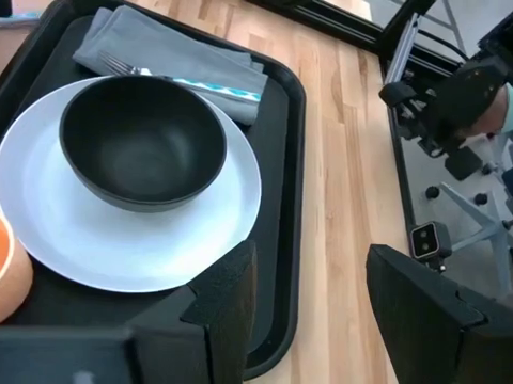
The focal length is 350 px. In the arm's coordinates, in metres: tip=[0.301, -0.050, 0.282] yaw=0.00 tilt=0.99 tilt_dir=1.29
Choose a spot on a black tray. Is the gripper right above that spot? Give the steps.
Black tray: at (62, 303)
Going straight down, the gripper lands at: (176, 365)
Error right in the picture ≈ -0.109 m
Error up in the picture ≈ 0.045 m
Picture right, in the arm's axes = (cos(yaw), sin(yaw)) = (cos(0.00), sin(0.00)) = (1.000, 0.000)
Picture up, in the arm's axes = (-sin(yaw), cos(yaw)) = (0.000, 1.000)
Move = error right × picture right + error up × picture up = -0.109 × (1.000, 0.000) + 0.045 × (0.000, 1.000) = (-0.109, 0.045) m
Goal = tip + move = (0.301, -0.050) + (-0.109, 0.045) = (0.192, -0.005) m
Length of the move = √((-0.109)² + 0.045²) = 0.118 m
Lined up (within 0.02 m)? 0.118 ≥ 0.02, so no
